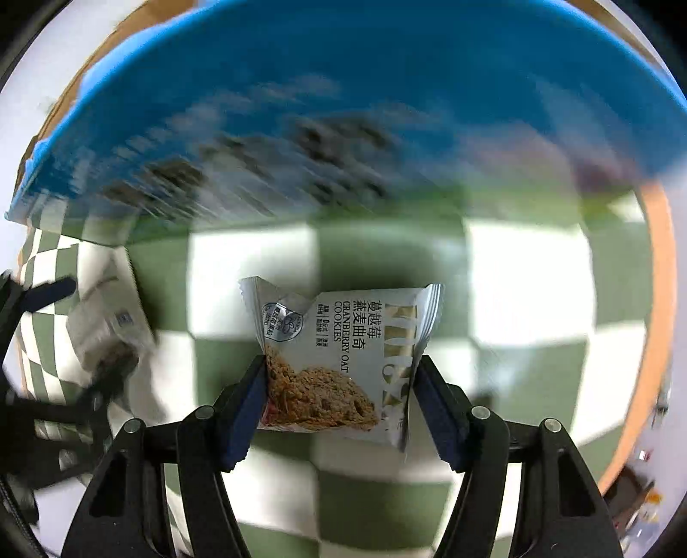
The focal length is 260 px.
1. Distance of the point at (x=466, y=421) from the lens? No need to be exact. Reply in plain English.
7 cm.
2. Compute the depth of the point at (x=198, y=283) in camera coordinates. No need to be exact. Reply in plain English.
It's 14 cm away.
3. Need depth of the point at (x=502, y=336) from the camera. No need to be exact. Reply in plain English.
Maybe 11 cm.
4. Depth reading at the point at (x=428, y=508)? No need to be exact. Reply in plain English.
That's 12 cm.
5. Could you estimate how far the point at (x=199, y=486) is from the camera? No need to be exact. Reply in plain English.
The point at (x=199, y=486) sits about 5 cm away.
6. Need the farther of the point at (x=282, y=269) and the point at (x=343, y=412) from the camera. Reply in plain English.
The point at (x=282, y=269) is farther.
